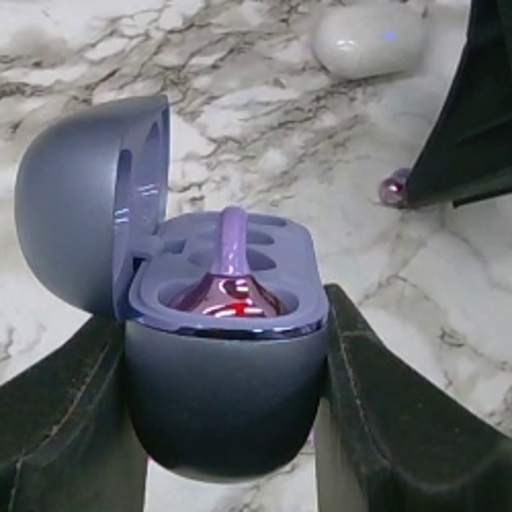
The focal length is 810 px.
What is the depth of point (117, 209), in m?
0.117
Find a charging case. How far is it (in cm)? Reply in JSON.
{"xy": [226, 392], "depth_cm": 9.4}
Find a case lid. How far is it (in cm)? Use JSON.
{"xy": [93, 173], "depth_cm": 11.6}
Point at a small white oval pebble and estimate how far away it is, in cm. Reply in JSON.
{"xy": [361, 39], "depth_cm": 40.8}
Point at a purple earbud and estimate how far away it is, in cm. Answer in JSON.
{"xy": [230, 293], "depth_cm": 12.0}
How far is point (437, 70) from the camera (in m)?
0.450
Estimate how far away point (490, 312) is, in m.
0.381
